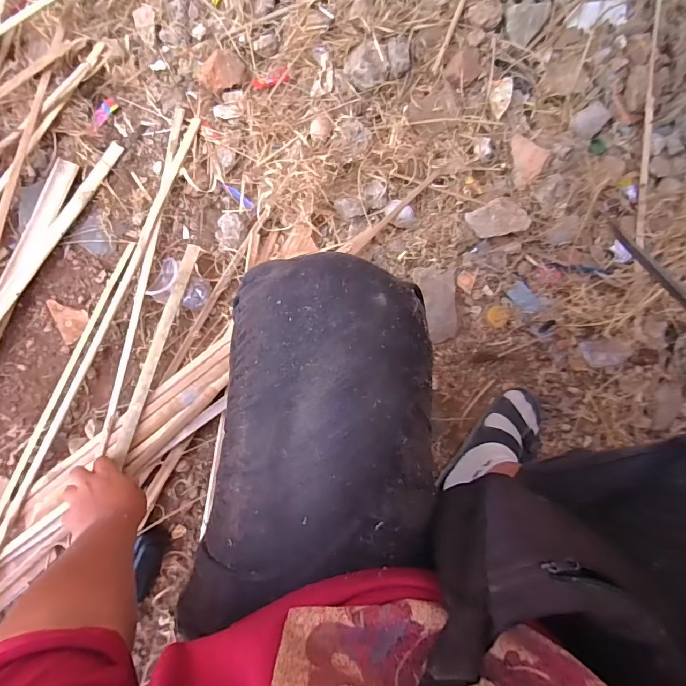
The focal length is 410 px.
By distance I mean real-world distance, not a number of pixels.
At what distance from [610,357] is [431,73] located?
607 mm

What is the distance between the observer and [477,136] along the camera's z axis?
74.8 centimetres

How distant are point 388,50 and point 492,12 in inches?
8.43

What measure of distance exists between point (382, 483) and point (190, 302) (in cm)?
49.2

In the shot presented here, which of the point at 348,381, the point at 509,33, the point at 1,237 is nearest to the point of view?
the point at 348,381

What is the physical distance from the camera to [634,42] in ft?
2.474

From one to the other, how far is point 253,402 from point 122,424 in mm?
442

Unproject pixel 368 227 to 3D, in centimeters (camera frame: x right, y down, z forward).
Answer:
(4.4, -20.9, 72.0)

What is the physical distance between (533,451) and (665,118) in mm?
681

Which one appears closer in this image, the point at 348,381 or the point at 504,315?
the point at 348,381

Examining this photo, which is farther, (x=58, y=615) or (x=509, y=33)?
(x=509, y=33)

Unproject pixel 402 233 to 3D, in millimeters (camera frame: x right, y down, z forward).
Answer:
(106, -201, 733)

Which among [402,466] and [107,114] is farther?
[107,114]

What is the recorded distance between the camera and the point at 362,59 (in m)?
0.692

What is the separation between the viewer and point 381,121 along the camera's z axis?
0.722 metres

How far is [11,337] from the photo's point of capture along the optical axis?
26.16 inches

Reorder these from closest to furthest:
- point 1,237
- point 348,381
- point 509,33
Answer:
point 348,381
point 1,237
point 509,33

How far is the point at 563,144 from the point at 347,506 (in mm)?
743

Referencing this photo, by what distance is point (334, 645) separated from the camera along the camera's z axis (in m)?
0.258

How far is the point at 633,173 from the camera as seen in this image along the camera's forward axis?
775mm

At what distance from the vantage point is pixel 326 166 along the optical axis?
662 millimetres

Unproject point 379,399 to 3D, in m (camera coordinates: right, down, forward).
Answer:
(0.027, 0.041, 0.320)

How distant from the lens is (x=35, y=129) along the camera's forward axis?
62.6 cm
